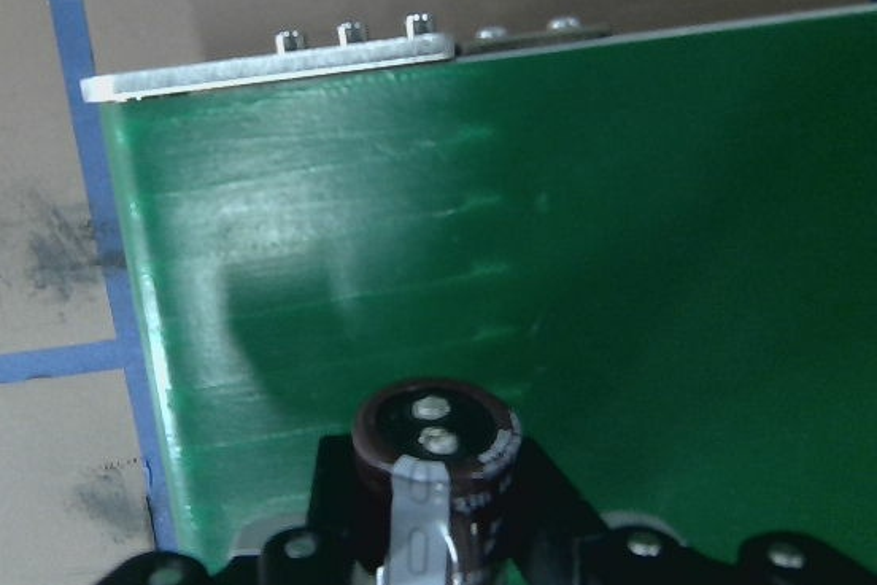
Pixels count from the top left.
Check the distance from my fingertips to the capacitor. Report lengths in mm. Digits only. 35
